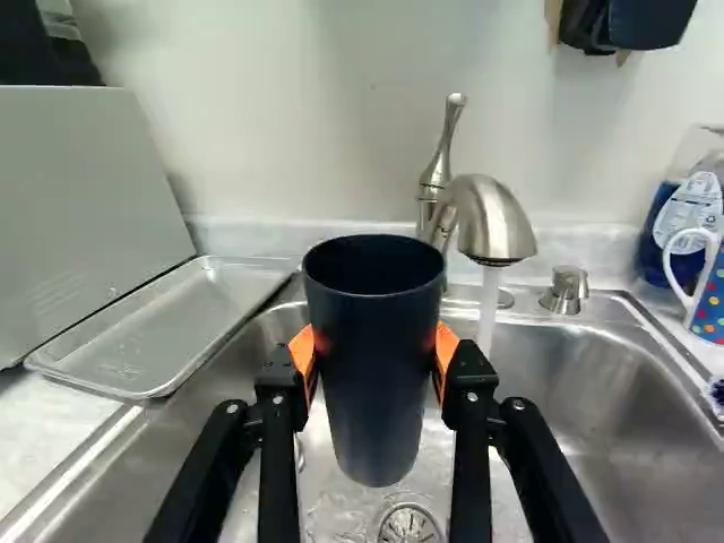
**Question:** Compared with the sink basin at pixel (588, 417), is the faucet at pixel (493, 222) farther from the camera? Yes or no?
**Answer:** no

**Question:** Okay, the dark navy cup at pixel (372, 391) versus the shallow metal tray at pixel (160, 324): which one's closer to the camera?
**Answer:** The dark navy cup is the nearer one.

**Question:** Estimate the camera's range to the spot at (660, 136). Measure in inches.
**Answer:** The camera is 14.5 inches from the spot at (660, 136).

**Question:** camera to the spot at (550, 379) distance pls
Measure in inches.
**Answer:** Close to 15.4 inches.

**Question:** Need to know the nearer one: the spot at (184, 414) or the spot at (682, 326).
**Answer:** Closer: the spot at (184, 414)

